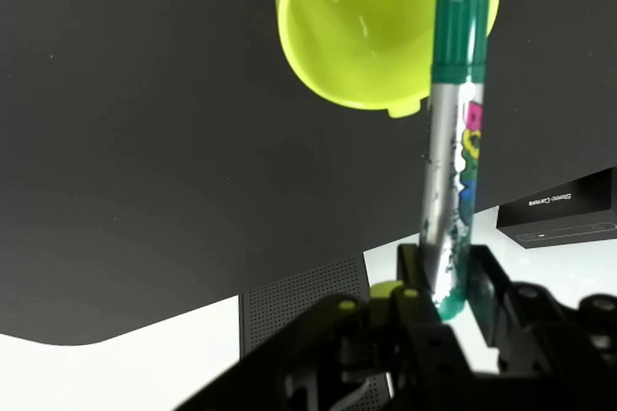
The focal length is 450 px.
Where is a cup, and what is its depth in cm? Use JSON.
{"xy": [355, 41], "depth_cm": 22.8}
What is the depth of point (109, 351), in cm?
106.7
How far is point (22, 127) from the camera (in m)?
0.302
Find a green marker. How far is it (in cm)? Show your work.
Pixel: (451, 43)
Edge pixels: (429, 157), (477, 161)
Size in pixels = sqrt((477 - 429)^2 + (161 - 157)^2) = 48 px
Physical size ≈ 1.6 cm
Depth = focal length * physical size / size in pixels = 450 * 1.6 / 48 = 15.0 cm
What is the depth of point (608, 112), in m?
0.391
